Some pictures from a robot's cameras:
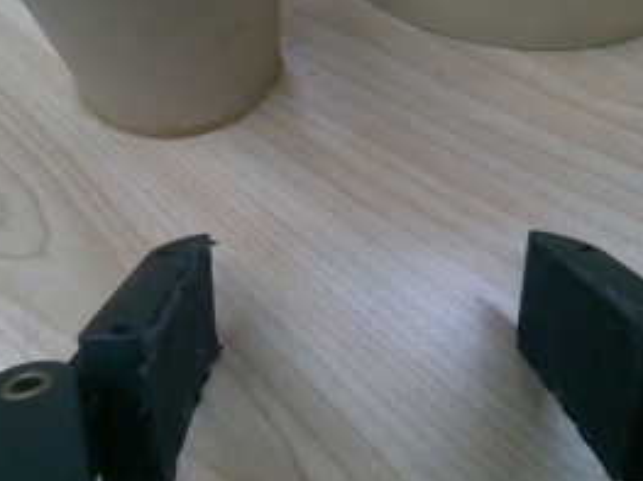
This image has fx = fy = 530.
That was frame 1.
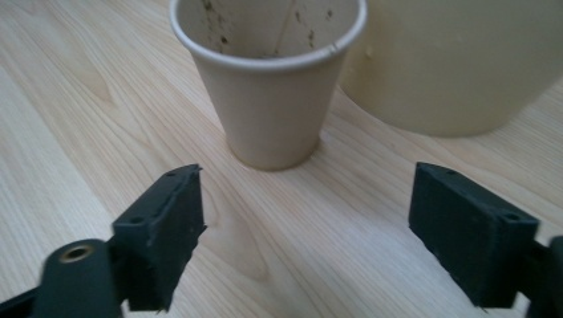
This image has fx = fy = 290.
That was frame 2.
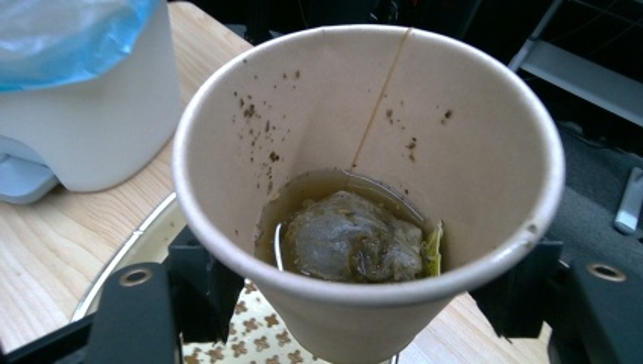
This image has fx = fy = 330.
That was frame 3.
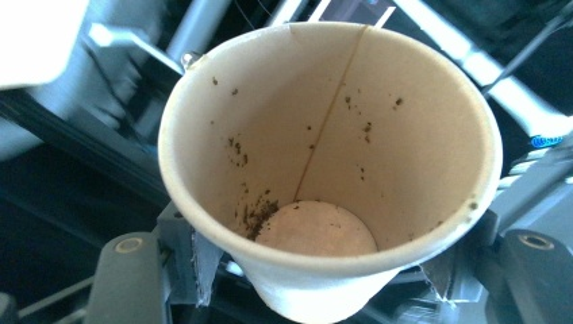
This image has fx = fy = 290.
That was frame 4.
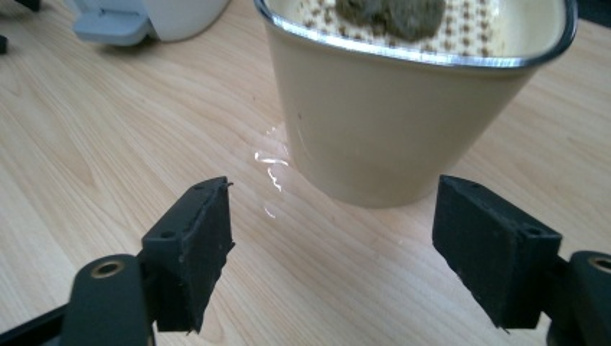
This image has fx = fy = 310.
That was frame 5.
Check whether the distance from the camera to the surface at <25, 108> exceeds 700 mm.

No.

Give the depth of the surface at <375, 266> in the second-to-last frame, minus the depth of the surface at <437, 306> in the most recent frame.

-146 mm.

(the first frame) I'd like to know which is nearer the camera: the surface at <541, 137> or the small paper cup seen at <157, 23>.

The small paper cup seen at <157, 23>.

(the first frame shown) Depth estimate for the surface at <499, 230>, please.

120 mm.

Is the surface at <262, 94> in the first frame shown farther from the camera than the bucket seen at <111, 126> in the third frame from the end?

No.

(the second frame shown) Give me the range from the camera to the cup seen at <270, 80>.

103 mm.

